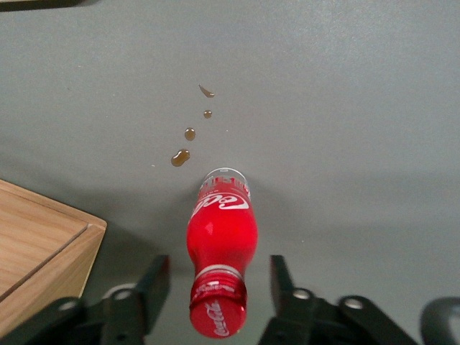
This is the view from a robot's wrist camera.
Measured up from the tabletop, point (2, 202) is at 4 centimeters.
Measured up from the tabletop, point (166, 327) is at 0 centimeters.
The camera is 29 centimeters above the tabletop.
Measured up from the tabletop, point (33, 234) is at 7 centimeters.
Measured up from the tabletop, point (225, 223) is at 12 centimeters.
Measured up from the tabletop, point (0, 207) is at 5 centimeters.
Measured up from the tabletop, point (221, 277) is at 17 centimeters.
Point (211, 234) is 13 centimeters above the tabletop.
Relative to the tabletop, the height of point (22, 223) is 6 centimeters.
